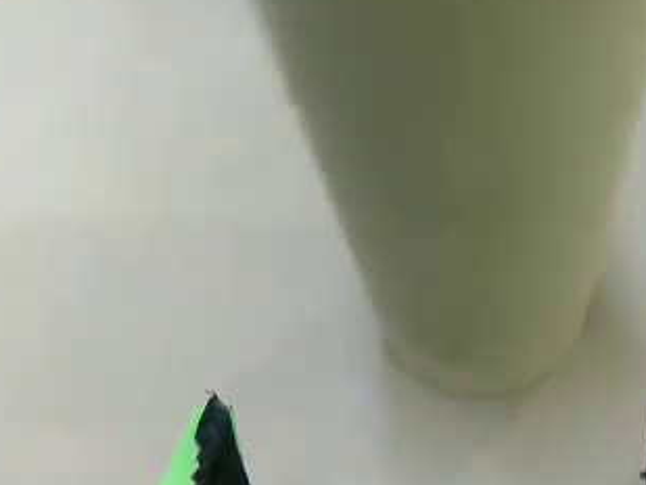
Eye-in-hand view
If I'm looking through this camera, how far away is the spot at pixel x=358, y=90 (cm)?
Answer: About 12.3 centimeters.
The spot at pixel x=550, y=205 — depth (cm)?
Answer: About 14.3 centimeters.
Please give distance of the spot at pixel x=550, y=205 from the spot at pixel x=3, y=195. In cm, please.
Answer: It comes to 26.3 centimeters.
Tell me the distance from the camera to the spot at pixel x=437, y=162. In cm, please.
Answer: Close to 13.1 centimeters.
The spot at pixel x=214, y=247 from the spot at pixel x=139, y=145, distance (cm)?
Answer: Close to 7.3 centimeters.
Depth order question: does the spot at pixel x=3, y=195 come after the spot at pixel x=214, y=247 going away from the camera?
Answer: Yes
Tell me which of the spot at pixel x=442, y=410 and the spot at pixel x=139, y=145 sits nearer to the lens.
Answer: Pretty sure it's the spot at pixel x=442, y=410.
